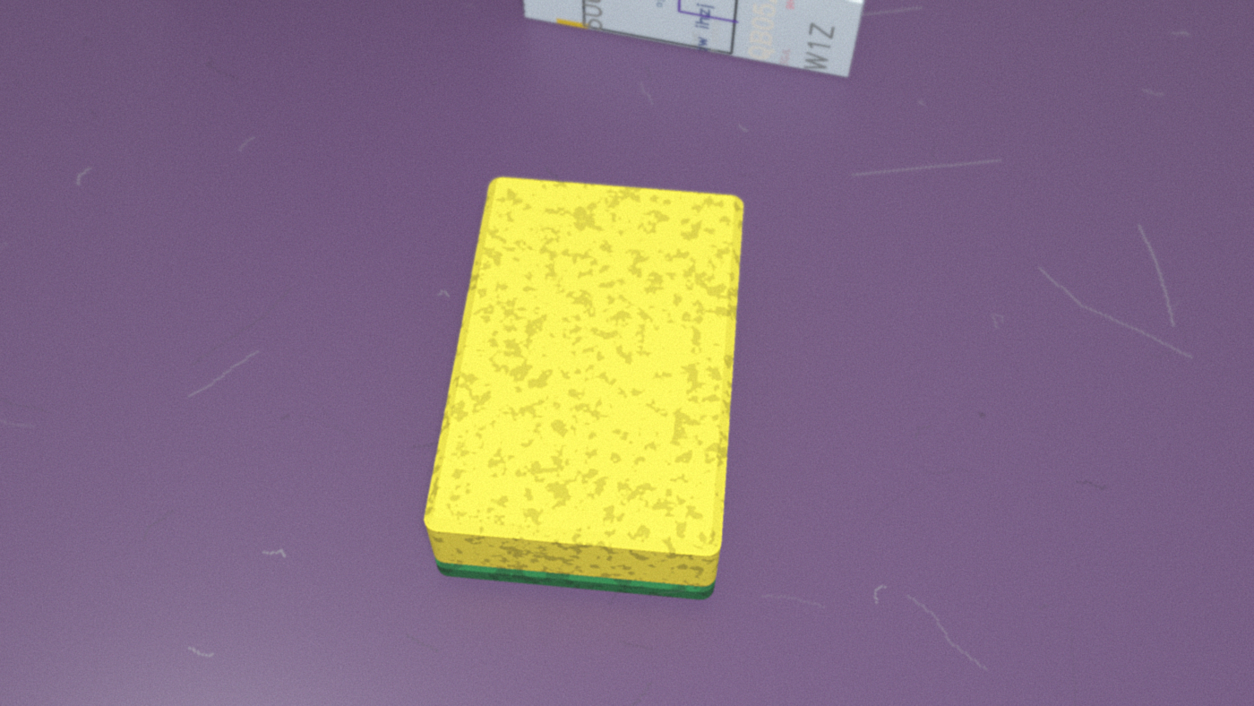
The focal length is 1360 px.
Estimate the distance from the camera to the sponge at (591, 391).
276 millimeters

Which is farther out, the spot at (1025, 399) or the spot at (299, 59)?
the spot at (299, 59)

How much distance separates the camera from the spot at (691, 388)?
276 millimeters

Tell me the distance from the camera to the spot at (362, 252).
325 millimeters

Need to know if the spot at (735, 383) is further from the camera than the spot at (111, 89). Write 1 for yes and 0 for no.
0

